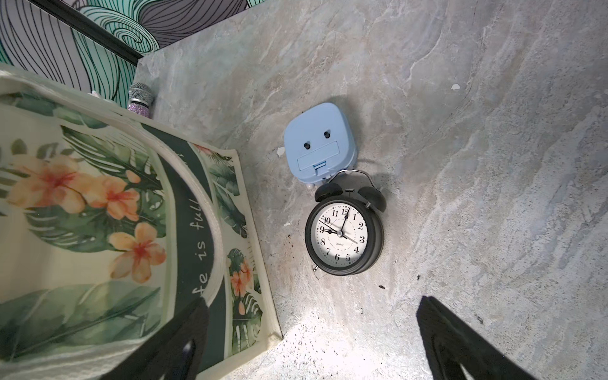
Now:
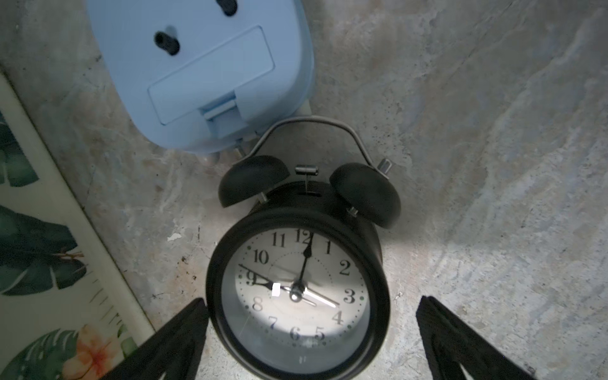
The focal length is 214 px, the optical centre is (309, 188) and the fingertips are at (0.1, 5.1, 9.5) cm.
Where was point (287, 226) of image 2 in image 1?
[339, 206]
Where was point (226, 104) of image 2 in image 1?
[322, 164]
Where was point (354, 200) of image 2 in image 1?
[366, 199]
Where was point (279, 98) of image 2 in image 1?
[340, 162]
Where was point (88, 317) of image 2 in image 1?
[246, 254]
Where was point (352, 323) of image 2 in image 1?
[362, 252]
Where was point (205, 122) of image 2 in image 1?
[314, 169]
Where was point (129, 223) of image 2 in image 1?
[268, 216]
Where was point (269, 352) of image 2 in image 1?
[327, 261]
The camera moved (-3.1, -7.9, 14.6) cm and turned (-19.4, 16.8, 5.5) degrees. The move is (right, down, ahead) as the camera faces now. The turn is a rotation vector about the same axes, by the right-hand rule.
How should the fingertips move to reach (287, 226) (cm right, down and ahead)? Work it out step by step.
In image 1: (339, 206)
Lens distortion: small
Corrected for the turn = (339, 206) rotated by (19.4, -16.8, -5.5) degrees = (273, 132)
Disparity in y = 132 − 226 = -94 px
Pixels from centre = 132 − 188 = -56 px
Depth = (focal length × move down − pixels from centre × move ahead) / disparity = (214 × (-7.9) − (-56) × 14.6) / (-94) = (-1690.6 − (-817.6)) / (-94) = -873 / (-94) = 9.3 cm
Right of the camera = (x − centre x) × depth / focal length = (287 − 309) × 9.3 / 214 = -1.0 cm
Down from the camera = (y − centre y) × depth / focal length = (226 − 188) × 9.3 / 214 = 1.7 cm
From the fingertips = (right, down, depth) − fingertips = (-1.0, 1.7, 9.3) − (0.1, 5.1, 9.5) = (-1.1, -3.4, -0.2) cm
If I closed now, would that point be between the fingertips? no
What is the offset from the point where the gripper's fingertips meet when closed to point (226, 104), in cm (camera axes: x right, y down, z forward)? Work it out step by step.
In image 1: (322, 164)
Lens distortion: small
Corrected for the turn = (322, 164) rotated by (19.4, -16.8, -5.5) degrees = (249, 84)
Disparity in x = 249 − 226 = 23 px
Pixels from centre = 249 − 309 = -60 px
Depth = (focal length × move right − pixels from centre × move ahead) / disparity = (214 × (-3.1) − (-60) × 14.6) / 23 = (-663.4 − (-876)) / 23 = 212.6 / 23 = 9.2 cm
Right of the camera ≈ -3.6 cm
Down from the camera ≈ -3.4 cm
From the fingertips = (right, down, depth) − fingertips = (-3.6, -3.4, 9.2) − (0.1, 5.1, 9.5) = (-3.7, -8.5, -0.3) cm
If I closed now, would that point be between the fingertips? no
